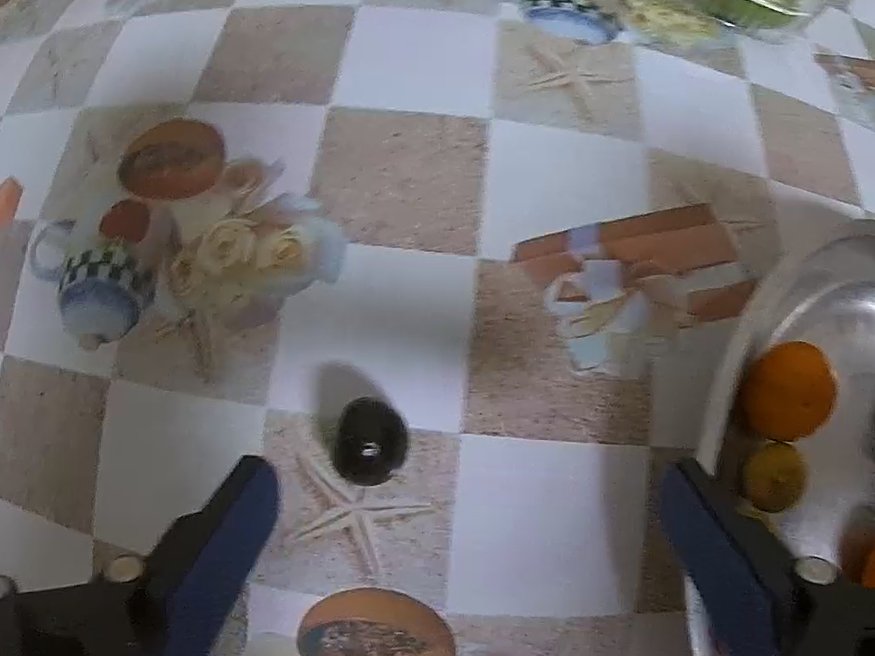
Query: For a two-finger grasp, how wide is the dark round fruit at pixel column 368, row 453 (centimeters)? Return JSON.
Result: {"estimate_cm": 2.1}
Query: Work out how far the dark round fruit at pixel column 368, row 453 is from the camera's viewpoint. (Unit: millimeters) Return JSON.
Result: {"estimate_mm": 146}
